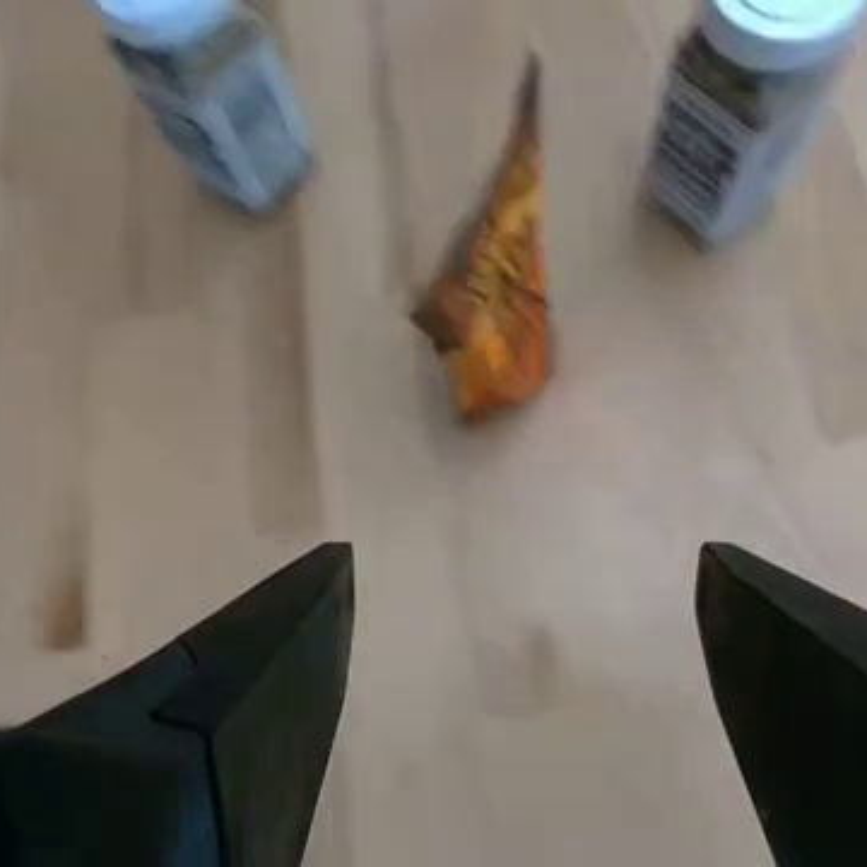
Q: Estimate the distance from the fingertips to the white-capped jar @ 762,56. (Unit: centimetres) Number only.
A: 18.9
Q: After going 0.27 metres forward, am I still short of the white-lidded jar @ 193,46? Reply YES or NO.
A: NO.
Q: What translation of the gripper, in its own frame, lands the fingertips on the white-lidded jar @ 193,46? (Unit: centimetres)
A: left 9.5, up 8.6 and forward 18.6
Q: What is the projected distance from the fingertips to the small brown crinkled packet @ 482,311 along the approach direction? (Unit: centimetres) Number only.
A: 13.2
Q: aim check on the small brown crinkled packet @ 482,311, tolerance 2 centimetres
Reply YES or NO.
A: YES.
